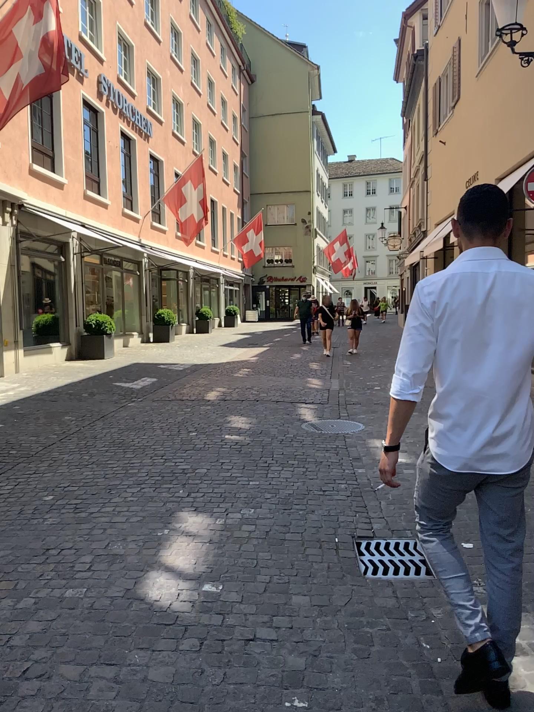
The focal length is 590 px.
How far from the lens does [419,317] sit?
1.92 meters

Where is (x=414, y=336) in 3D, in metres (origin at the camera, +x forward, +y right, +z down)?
(1.94, 0.48, -0.06)

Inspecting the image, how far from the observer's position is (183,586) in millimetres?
2873

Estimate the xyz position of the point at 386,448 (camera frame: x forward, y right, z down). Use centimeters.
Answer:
(210, 42, 33)

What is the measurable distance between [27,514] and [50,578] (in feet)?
3.47

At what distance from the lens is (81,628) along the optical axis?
2.50 metres

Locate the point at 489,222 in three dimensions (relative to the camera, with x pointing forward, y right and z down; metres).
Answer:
(1.93, 0.72, -0.43)

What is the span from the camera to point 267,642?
240 centimetres

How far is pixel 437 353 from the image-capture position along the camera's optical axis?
1.96 metres

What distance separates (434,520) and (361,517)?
1857 mm

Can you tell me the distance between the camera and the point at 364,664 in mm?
2273

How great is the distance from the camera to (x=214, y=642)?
2.39 metres

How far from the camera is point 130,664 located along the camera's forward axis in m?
2.24

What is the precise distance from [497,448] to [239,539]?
1.97 meters

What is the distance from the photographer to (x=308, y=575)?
119 inches

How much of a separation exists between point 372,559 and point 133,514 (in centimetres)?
158

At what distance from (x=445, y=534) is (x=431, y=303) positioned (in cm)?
82
